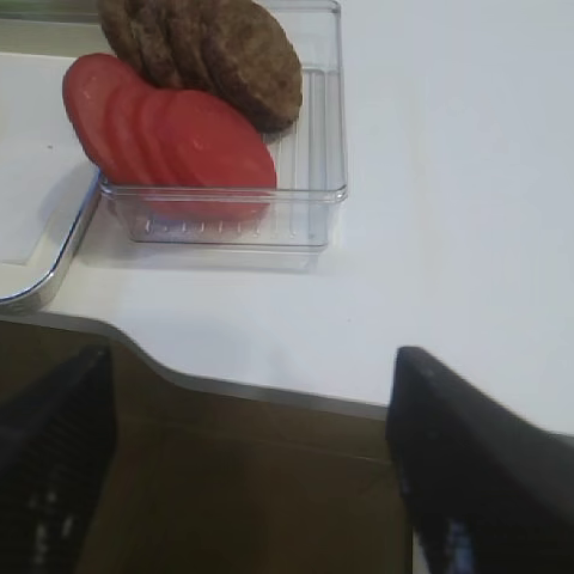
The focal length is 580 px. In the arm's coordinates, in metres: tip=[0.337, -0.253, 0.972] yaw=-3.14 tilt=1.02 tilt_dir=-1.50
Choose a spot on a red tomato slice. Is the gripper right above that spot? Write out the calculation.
Red tomato slice: pixel (92, 78)
Going straight down, the gripper lands at: (292, 545)
Error right in the image ≈ -0.094 m
Error up in the image ≈ 0.215 m
Image right, in the arm's axes = (cos(yaw), sin(yaw)) = (cos(-3.14), sin(-3.14)) = (-1.000, -0.002)
Image up, in the arm's axes = (-sin(yaw), cos(yaw)) = (0.002, -1.000)
Move = error right · image right + error up · image up = -0.094 · (-1.000, -0.002) + 0.215 · (0.002, -1.000) = (0.094, -0.215) m
Goal = tip + move = (0.337, -0.253) + (0.094, -0.215) = (0.431, -0.468) m
Length of the move = √(0.094² + (-0.215)²) = 0.235 m
Lined up (within 0.02 m)? 0.235 ≥ 0.02, so no
